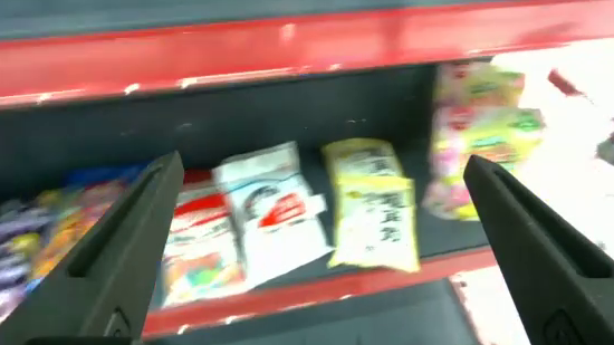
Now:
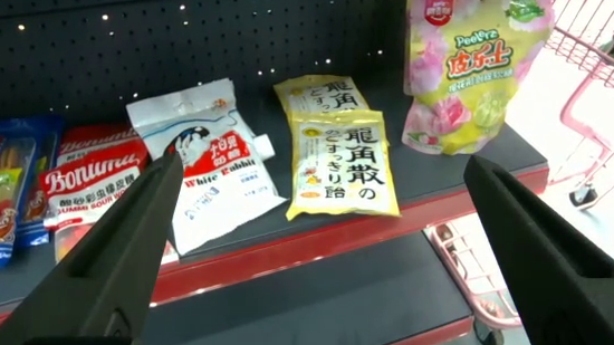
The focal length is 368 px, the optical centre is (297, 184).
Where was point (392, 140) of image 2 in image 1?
[418, 205]
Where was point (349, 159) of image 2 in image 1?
[383, 220]
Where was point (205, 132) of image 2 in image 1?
[274, 191]
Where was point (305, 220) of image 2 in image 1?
[343, 268]
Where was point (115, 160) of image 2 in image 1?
[210, 209]
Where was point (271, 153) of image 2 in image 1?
[323, 209]
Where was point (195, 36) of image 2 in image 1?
[270, 111]
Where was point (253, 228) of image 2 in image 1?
[306, 270]
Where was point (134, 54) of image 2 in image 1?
[223, 123]
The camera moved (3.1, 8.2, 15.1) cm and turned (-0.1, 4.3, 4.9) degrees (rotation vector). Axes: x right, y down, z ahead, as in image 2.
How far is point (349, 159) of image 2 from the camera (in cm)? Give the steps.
Same point in image 1: (383, 220)
Lens distortion: small
Without the rotation = (383, 220) rotated by (0.1, -4.3, -4.9) degrees = (357, 213)
Parallax in y = 213 - 159 = 54 px
Pixels from centre = 213 - 184 = 29 px
Depth = (focal length · move down - pixels from centre · move ahead) / parallax = (368 · 8.2 - 29 · 15.1) / 54 = (3017.6 - 437.9) / 54 = 2579.7 / 54 = 47.8 cm
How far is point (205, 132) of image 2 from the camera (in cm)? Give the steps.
Same point in image 1: (274, 191)
Lens distortion: small
Without the rotation = (274, 191) rotated by (0.1, -4.3, -4.9) degrees = (247, 194)
Parallax in y = 194 - 132 = 62 px
Pixels from centre = 194 - 184 = 10 px
Depth = (focal length · move down - pixels from centre · move ahead) / parallax = (368 · 8.2 - 10 · 15.1) / 62 = (3017.6 - 151) / 62 = 2866.6 / 62 = 46.2 cm
